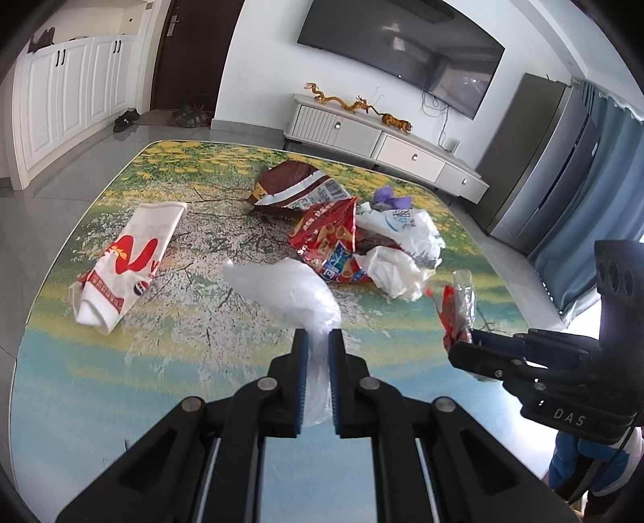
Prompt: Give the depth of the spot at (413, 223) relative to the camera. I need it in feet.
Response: 0.8 ft

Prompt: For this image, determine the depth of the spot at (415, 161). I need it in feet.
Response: 5.4 ft

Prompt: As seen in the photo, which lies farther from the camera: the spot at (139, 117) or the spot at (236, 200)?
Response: the spot at (139, 117)

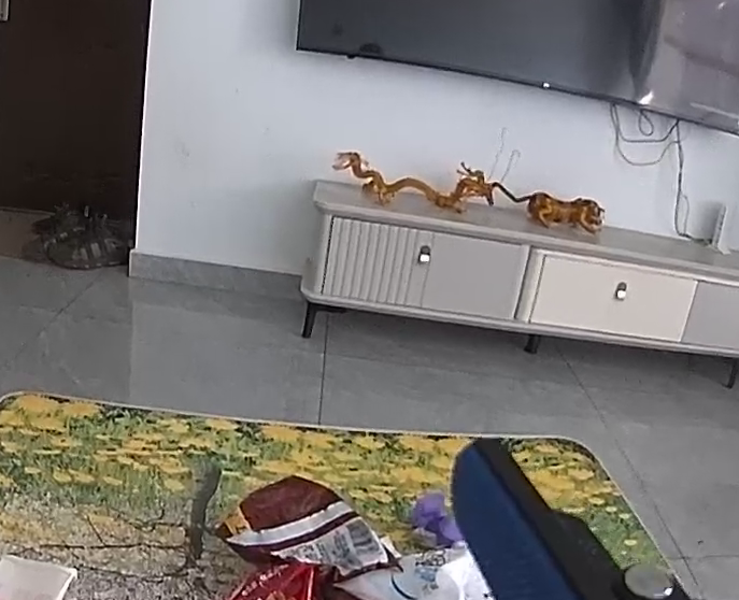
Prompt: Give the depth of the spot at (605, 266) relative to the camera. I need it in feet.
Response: 6.2 ft

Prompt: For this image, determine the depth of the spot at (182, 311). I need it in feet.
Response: 6.4 ft

